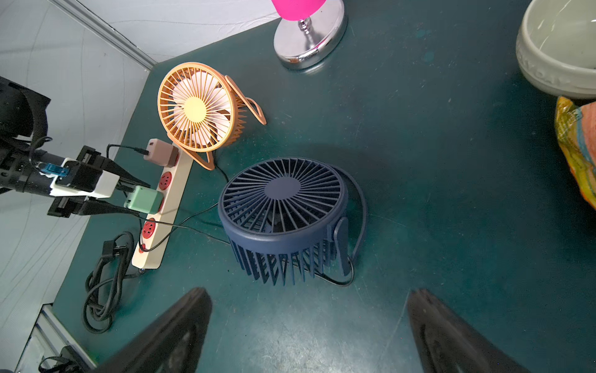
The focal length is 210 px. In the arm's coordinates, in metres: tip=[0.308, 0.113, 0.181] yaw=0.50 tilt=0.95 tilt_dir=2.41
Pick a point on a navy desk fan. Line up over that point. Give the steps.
Navy desk fan: at (284, 206)
Going straight down, the gripper lands at: (368, 288)
Gap right in the picture: about -0.051 m
Gap up in the picture: about 0.067 m
Picture right, in the arm's axes = (cos(yaw), sin(yaw)) = (cos(0.50), sin(0.50)) = (0.878, 0.479)
Picture up, in the arm's axes = (-sin(yaw), cos(yaw)) = (-0.479, 0.878)
Move = gap right * picture right + gap up * picture up = -0.051 * (0.878, 0.479) + 0.067 * (-0.479, 0.878) = (-0.077, 0.034) m
Goal = tip + move = (0.308, 0.113) + (-0.077, 0.034) = (0.231, 0.147) m
Length of the move = sqrt((-0.077)^2 + 0.034^2) = 0.084 m
Already lined up (within 0.02 m)? 0.084 >= 0.02, so no
